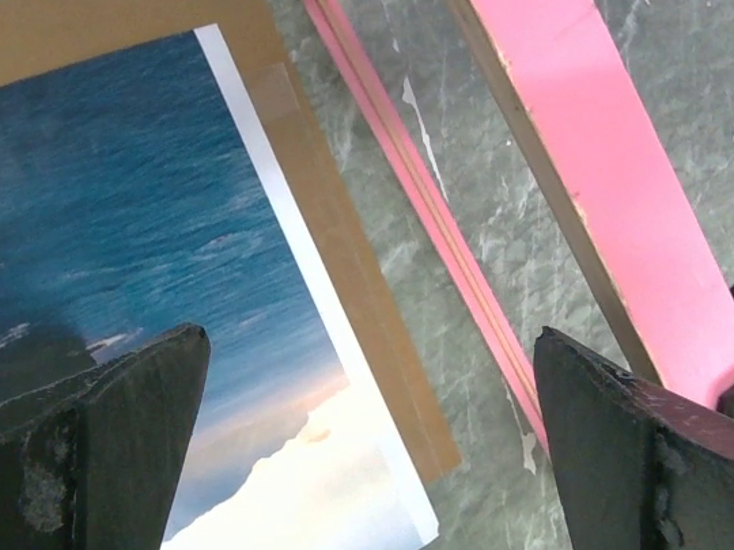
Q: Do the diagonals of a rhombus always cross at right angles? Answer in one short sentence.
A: Yes, a rhombus's diagonals are always perpendicular.
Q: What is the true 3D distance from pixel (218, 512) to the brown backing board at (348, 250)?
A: about 0.194 m
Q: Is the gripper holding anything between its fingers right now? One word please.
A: No
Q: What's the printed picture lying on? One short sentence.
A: The printed picture is on a brown board.
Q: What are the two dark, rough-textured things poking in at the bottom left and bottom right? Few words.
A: the gripper's fingers
